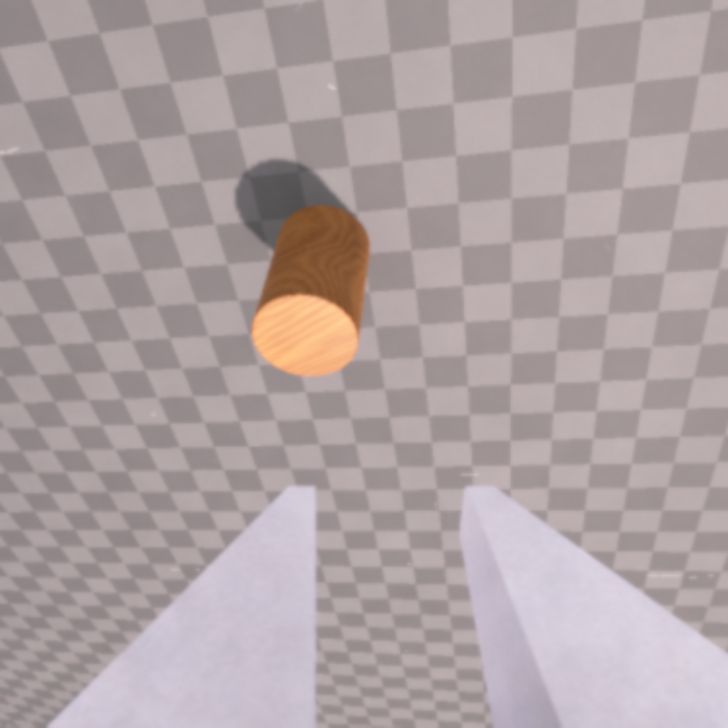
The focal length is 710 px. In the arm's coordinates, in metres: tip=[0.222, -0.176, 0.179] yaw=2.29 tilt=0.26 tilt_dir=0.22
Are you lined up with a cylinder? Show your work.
Cylinder: pixel (313, 292)
Where the gripper would land: (415, 74)
Error right in the picture ~ -0.025 m
Error up in the picture ~ -0.047 m
Picture right, in the arm's axes = (cos(yaw), sin(yaw)) = (cos(2.29), sin(2.29)) = (-0.659, 0.752)
Picture up, in the arm's axes = (-sin(yaw), cos(yaw)) = (-0.752, -0.659)
Move = error right * picture right + error up * picture up = -0.025 * (-0.659, 0.752) + (-0.047) * (-0.752, -0.659) = (0.052, 0.012) m
Goal = tip + move = (0.222, -0.176) + (0.052, 0.012) = (0.274, -0.164) m
Distance to move = sqrt(0.052**2 + 0.012**2) = 0.053 m
Lined up (within 0.02 m)? 0.053 >= 0.02, so no
